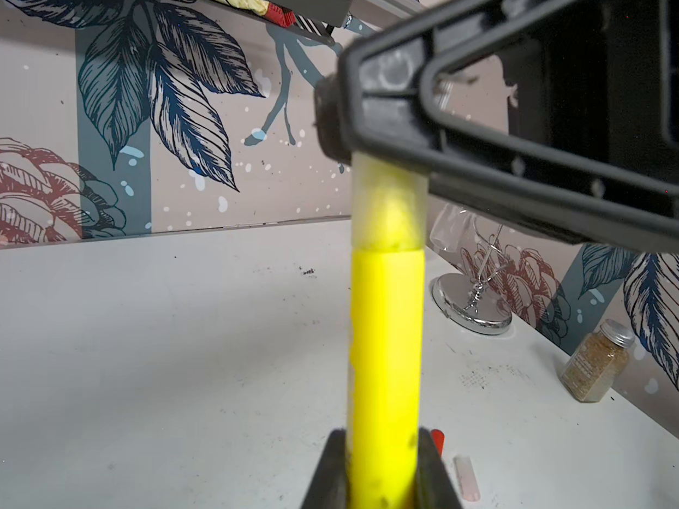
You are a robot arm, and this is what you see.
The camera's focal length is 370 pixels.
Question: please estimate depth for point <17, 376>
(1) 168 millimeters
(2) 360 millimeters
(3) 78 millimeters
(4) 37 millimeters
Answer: 2

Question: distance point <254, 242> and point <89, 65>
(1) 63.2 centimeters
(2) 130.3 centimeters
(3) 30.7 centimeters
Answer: 3

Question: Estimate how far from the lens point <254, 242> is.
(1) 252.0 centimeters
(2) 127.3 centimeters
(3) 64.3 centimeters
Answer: 3

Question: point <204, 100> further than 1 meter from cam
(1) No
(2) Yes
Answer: 1

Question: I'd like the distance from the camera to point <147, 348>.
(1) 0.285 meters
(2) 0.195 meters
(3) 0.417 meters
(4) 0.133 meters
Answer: 3

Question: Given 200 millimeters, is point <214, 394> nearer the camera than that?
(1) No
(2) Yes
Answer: 1

